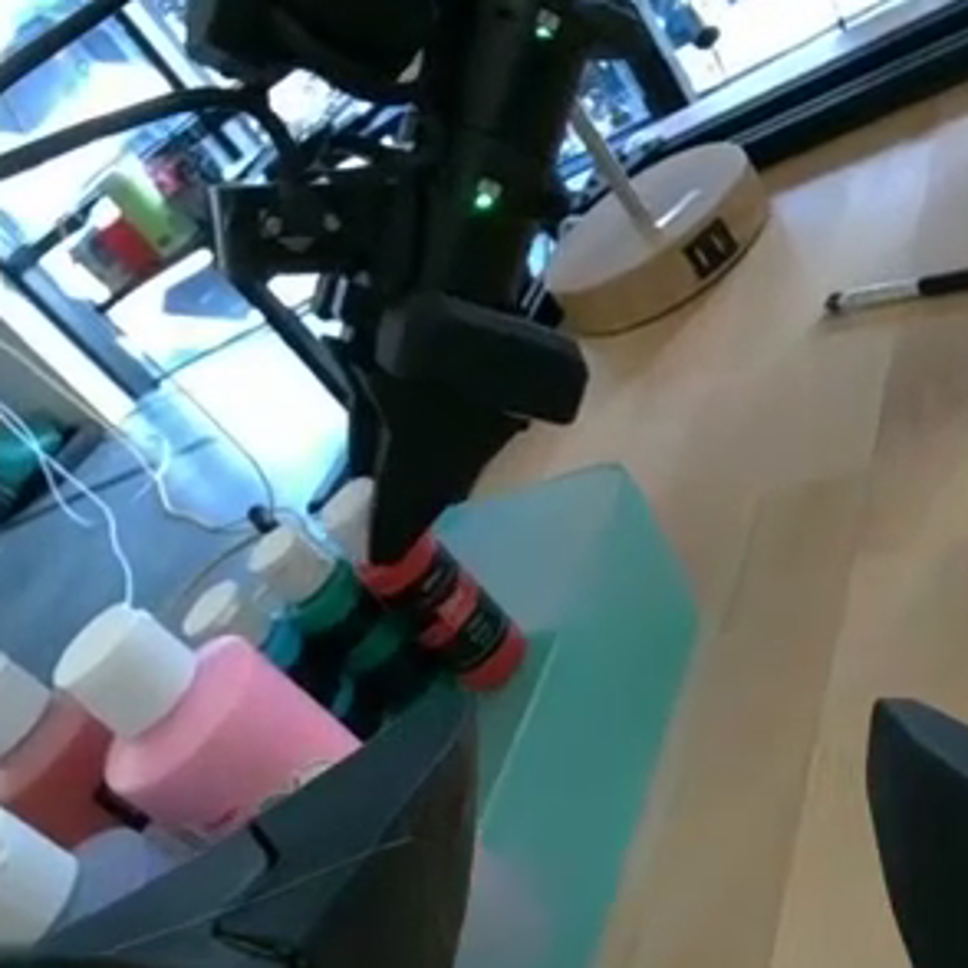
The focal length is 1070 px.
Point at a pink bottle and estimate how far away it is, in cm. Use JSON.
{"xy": [222, 729], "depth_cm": 26.1}
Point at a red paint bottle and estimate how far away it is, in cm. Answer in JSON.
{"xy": [426, 591], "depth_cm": 41.7}
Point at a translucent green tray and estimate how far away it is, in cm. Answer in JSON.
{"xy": [551, 755], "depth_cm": 31.4}
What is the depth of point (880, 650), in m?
0.340
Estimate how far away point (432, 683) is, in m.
0.446
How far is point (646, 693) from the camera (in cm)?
36.2
